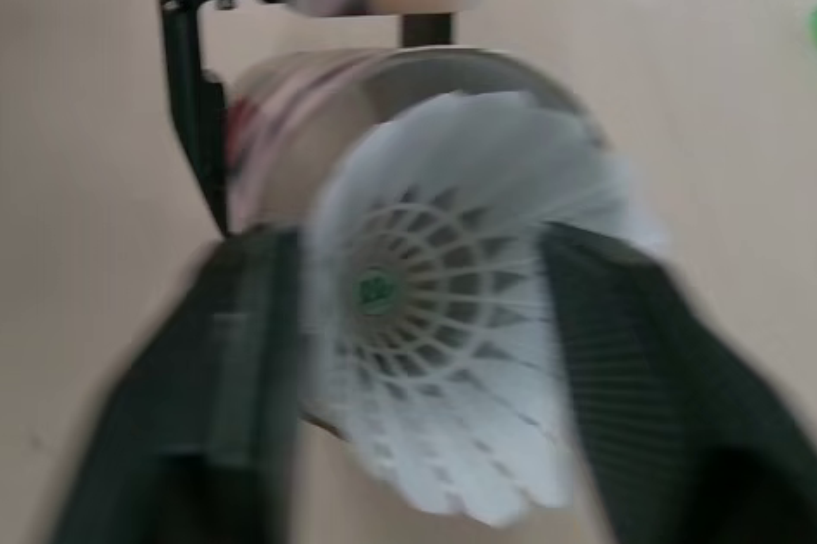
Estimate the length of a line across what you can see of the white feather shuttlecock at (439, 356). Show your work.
Real size ≈ 6.2 cm
Edges: (406, 500), (501, 91)
Apparent size = sqrt((501 - 406)^2 + (500 - 91)^2) = 420 px
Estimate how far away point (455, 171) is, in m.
0.12
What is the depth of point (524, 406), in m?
0.11
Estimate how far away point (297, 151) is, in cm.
11.6
